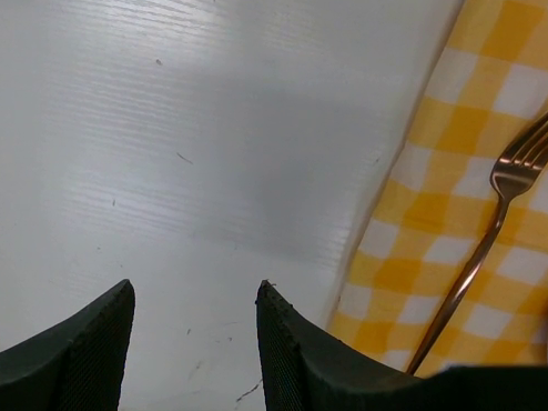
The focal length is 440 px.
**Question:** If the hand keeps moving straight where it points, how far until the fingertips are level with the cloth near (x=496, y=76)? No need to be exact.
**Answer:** Roughly 129 mm.

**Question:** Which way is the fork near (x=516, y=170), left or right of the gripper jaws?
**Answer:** Right.

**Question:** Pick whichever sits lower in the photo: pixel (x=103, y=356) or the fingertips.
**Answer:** Pixel (x=103, y=356).

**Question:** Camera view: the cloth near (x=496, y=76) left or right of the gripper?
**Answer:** Right.

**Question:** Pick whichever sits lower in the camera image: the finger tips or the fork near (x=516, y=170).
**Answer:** The finger tips.

